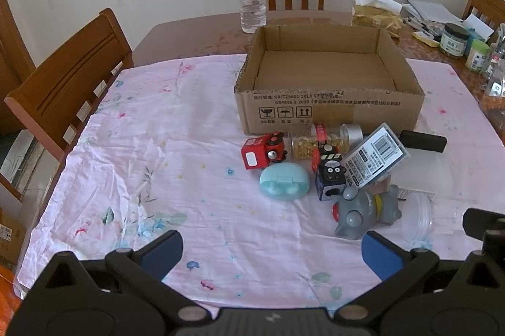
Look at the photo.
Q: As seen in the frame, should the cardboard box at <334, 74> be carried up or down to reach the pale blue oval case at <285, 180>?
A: down
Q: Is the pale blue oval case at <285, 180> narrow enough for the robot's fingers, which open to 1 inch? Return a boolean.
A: false
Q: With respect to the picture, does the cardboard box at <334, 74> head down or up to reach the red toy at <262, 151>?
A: down
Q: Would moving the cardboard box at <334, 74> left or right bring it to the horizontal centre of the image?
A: left
